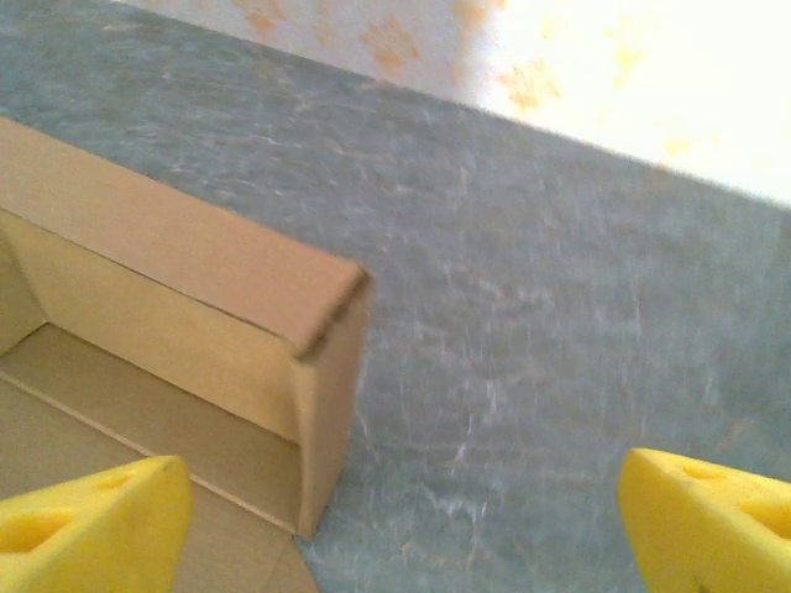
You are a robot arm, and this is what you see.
<question>If the arm reached for the image centre instead of the box near column 171, row 328, which way would it be off from the box near column 171, row 328, right or left?</question>
<answer>Right</answer>
<question>To close the horizontal gap between the thin cardboard lid near column 231, row 264 and the gripper by moving only the thin cardboard lid near column 231, row 264, should it be shifted right or left?</question>
<answer>Right</answer>
<question>Taking rightward in the camera view as positive, is the sideways position of the thin cardboard lid near column 231, row 264 minus that of the gripper negative or positive?</question>
<answer>Negative</answer>
